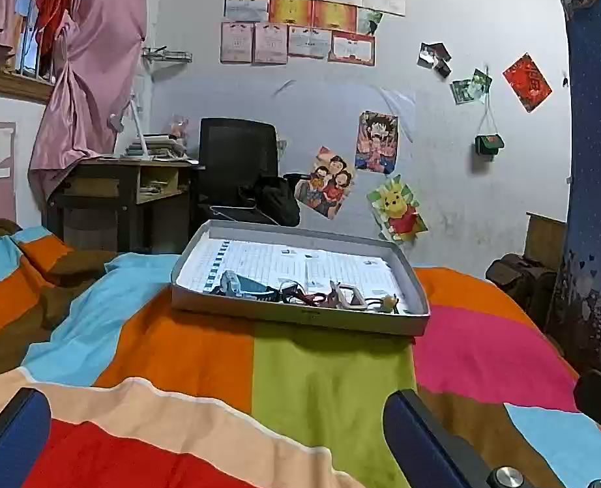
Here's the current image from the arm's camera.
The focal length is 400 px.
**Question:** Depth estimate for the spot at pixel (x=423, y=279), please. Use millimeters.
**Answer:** 686

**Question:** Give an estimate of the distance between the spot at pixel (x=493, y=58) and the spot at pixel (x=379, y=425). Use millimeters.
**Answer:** 2678

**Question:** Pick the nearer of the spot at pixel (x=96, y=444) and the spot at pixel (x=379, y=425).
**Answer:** spot at pixel (x=96, y=444)

